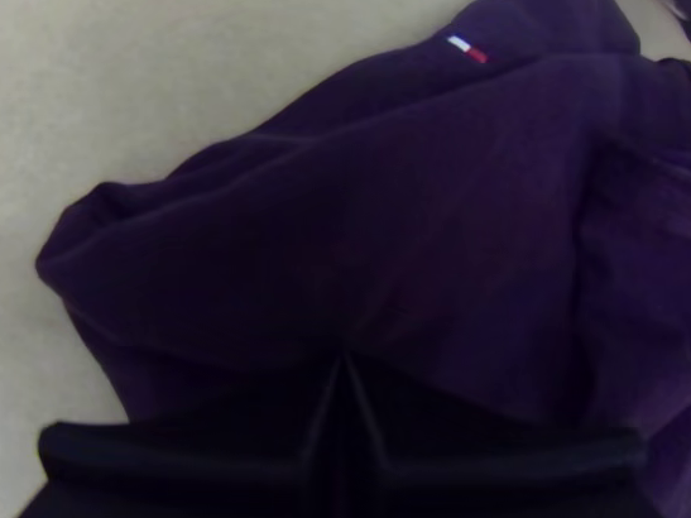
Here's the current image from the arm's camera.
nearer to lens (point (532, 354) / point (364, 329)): Point (364, 329)
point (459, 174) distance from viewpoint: 124 millimetres
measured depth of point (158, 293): 93 millimetres
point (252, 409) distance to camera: 67 millimetres
